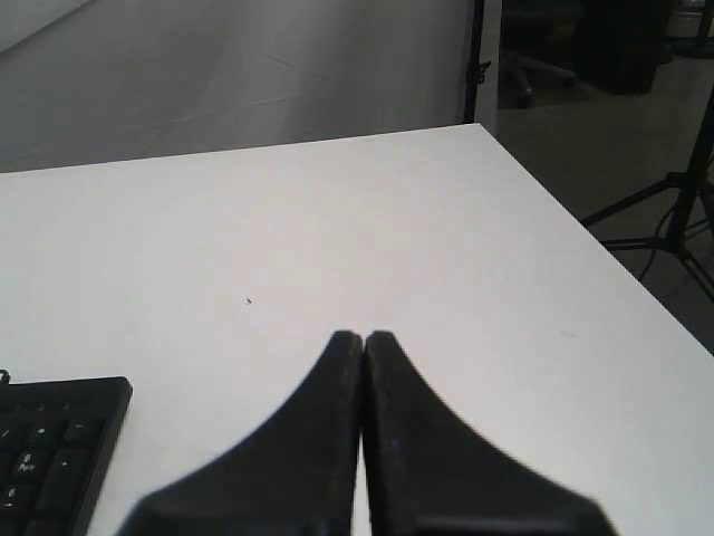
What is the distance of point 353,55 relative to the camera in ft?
3.63

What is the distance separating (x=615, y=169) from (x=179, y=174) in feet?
7.33

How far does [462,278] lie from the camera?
428 millimetres

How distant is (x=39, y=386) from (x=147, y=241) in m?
0.19

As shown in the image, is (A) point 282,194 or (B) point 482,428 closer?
(B) point 482,428

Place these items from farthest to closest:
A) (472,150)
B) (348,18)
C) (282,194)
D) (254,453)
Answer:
(348,18) → (472,150) → (282,194) → (254,453)

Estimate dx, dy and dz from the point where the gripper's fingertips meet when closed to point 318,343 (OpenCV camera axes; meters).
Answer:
(-0.027, 0.033, 0.254)

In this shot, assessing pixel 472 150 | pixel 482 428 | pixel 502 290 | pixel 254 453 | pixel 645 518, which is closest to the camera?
pixel 254 453

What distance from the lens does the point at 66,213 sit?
539mm

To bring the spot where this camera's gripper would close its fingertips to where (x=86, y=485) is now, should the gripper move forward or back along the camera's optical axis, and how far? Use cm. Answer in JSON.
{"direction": "forward", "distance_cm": 15.1}

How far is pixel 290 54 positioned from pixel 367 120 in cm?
22.0

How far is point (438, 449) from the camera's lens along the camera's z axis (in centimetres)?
6.9

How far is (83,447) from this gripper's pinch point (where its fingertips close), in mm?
228

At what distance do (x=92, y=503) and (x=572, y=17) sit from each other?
3514 millimetres

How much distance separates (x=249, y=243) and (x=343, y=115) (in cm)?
73.6

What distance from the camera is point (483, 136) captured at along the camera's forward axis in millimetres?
659

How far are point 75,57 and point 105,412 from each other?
83.7cm

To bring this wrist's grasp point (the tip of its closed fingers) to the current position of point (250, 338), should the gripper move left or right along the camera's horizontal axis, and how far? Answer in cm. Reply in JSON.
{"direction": "left", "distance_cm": 7.4}

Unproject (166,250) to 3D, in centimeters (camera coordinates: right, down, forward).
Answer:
(-16.4, 0.5, 47.7)

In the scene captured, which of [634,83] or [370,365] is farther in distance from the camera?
[634,83]

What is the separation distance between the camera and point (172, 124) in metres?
1.05

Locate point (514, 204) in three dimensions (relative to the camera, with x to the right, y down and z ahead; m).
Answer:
(0.150, -0.038, 0.519)

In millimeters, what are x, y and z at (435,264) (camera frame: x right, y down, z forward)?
(65, 15, 444)

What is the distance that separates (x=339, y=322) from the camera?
39.1 centimetres

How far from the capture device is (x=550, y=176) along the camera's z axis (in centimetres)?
235.0

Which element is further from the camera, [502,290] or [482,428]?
[502,290]

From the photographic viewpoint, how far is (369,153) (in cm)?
63.2
